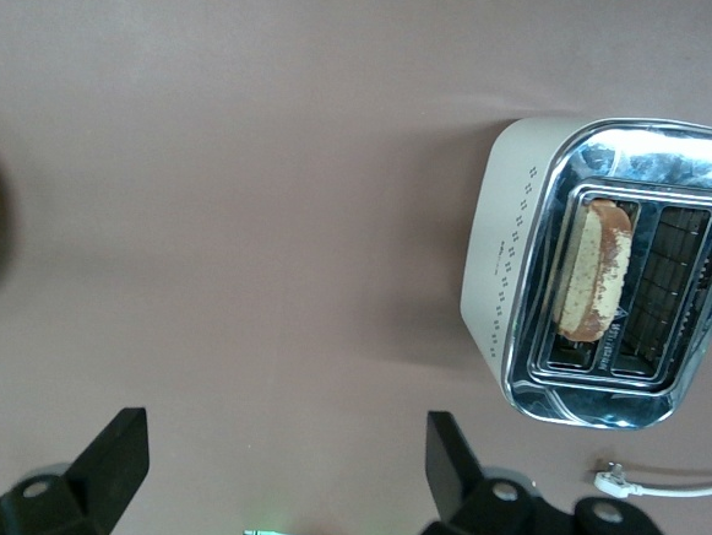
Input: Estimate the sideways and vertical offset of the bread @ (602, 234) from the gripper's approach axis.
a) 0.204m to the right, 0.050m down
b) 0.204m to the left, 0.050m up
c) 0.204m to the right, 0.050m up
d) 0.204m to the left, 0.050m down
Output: c
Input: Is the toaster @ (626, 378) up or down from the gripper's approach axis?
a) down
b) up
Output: a
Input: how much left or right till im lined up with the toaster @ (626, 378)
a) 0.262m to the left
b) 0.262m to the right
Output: b
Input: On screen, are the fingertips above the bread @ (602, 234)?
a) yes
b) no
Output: b
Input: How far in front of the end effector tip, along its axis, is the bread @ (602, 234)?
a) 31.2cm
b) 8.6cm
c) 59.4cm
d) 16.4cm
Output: d
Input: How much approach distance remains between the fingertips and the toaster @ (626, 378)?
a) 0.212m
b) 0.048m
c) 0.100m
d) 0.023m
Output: a
